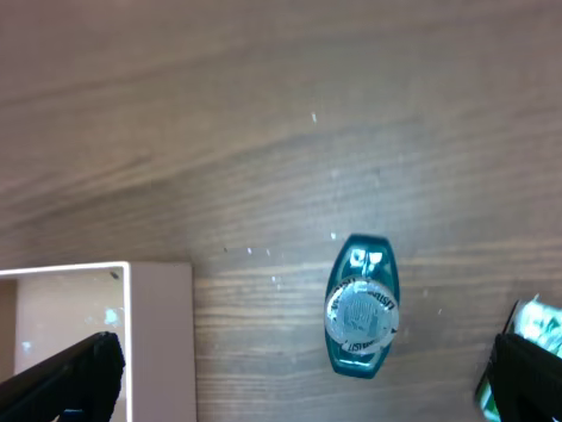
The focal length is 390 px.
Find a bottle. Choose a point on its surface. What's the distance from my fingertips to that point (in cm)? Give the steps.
Where the fingertips would meet: pixel (299, 355), depth ≈ 9.5 cm
Bottle: pixel (363, 284), depth ≈ 16.0 cm
Ahead = object depth − fingertip depth = 16.0 − 9.5 = 6.5 cm
Right of the fingertips ≈ 2.7 cm
Down from the fingertips ≈ -0.5 cm
Straight-line distance = √(ahead² + right² + down²) = √(6.5² + 2.7² + (-0.5)²) = 7.1 cm
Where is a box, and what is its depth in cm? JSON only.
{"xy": [8, 316], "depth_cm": 36.6}
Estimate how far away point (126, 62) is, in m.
0.397
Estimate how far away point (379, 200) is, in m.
0.335
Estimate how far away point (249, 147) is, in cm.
36.2
